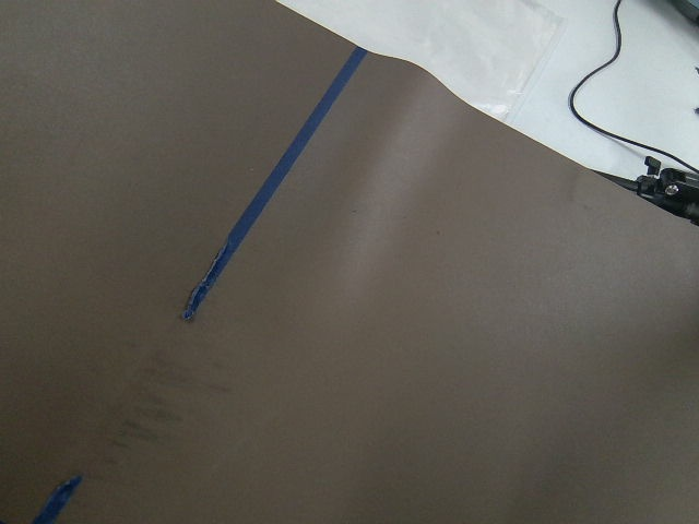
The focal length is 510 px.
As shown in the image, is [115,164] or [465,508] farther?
[115,164]

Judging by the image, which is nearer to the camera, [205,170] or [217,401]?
[217,401]

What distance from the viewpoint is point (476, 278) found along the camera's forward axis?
0.36 m

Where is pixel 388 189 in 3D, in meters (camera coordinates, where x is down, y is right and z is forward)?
(-0.056, 0.028, 0.375)

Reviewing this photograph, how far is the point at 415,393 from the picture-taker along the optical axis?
1.079 feet

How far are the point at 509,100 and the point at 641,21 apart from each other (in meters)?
0.24

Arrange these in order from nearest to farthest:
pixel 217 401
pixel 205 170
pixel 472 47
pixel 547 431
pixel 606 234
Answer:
1. pixel 217 401
2. pixel 547 431
3. pixel 205 170
4. pixel 606 234
5. pixel 472 47

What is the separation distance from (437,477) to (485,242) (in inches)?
6.51

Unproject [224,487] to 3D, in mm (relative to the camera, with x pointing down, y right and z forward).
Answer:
(129, -73, 294)

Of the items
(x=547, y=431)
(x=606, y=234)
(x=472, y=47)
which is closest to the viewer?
(x=547, y=431)

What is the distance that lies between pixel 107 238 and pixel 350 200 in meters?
0.17

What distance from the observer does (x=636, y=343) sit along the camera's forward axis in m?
0.36

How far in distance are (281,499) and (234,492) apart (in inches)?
1.08

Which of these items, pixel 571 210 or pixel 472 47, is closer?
pixel 571 210

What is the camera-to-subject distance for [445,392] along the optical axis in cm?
33.2

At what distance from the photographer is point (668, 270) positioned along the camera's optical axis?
0.39 m

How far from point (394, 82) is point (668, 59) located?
16.62 inches

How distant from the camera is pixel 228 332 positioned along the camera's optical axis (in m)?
0.32

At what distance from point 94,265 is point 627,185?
18.89 inches

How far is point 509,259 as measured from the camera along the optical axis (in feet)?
1.22

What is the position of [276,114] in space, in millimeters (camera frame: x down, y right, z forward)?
(-114, -55, 382)

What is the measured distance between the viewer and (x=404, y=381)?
0.33 meters

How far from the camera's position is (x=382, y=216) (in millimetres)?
367
